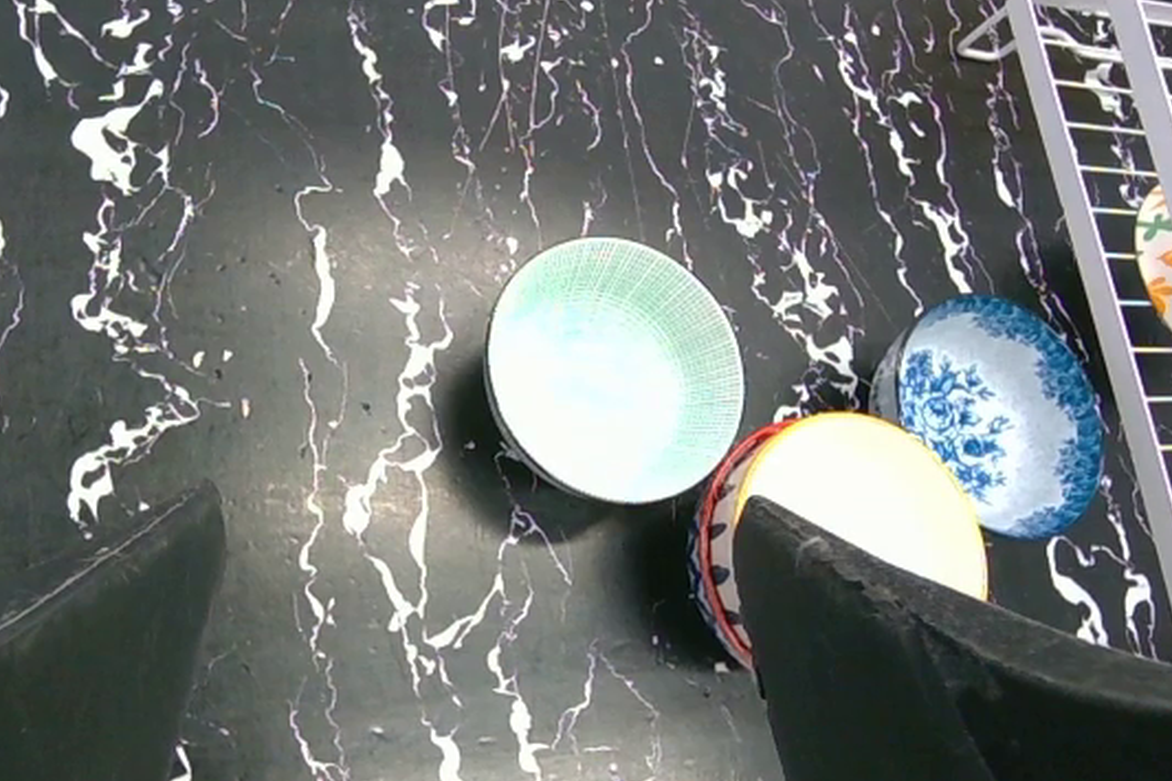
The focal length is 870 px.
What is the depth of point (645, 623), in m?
0.383
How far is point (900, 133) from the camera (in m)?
0.499
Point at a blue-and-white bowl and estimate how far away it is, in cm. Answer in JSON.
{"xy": [981, 381], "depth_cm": 44.1}
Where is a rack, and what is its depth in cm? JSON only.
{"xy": [1133, 82], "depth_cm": 41.6}
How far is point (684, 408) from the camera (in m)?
0.370
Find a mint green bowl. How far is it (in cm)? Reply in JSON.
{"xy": [616, 381], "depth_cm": 37.7}
